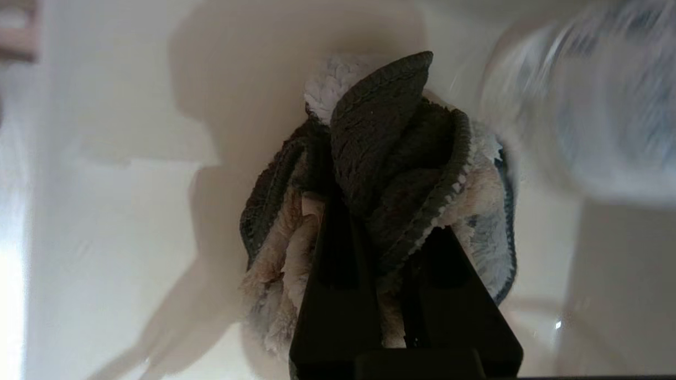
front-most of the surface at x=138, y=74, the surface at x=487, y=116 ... surface at x=138, y=74
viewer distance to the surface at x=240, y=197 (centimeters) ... 16
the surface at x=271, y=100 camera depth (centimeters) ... 16
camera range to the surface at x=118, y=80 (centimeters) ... 14
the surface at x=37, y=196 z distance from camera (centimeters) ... 14
